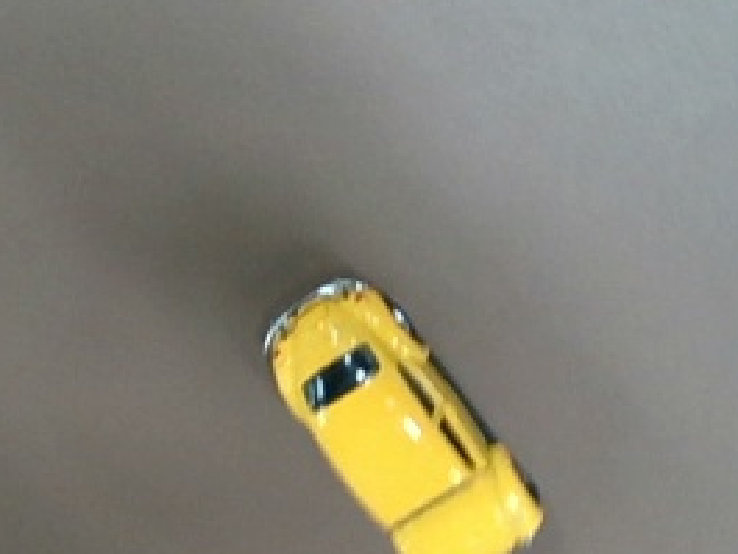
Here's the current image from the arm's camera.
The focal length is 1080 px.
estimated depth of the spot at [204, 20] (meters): 0.334
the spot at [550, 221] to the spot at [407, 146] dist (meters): 0.051
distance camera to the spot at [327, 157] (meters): 0.343
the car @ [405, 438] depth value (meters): 0.331
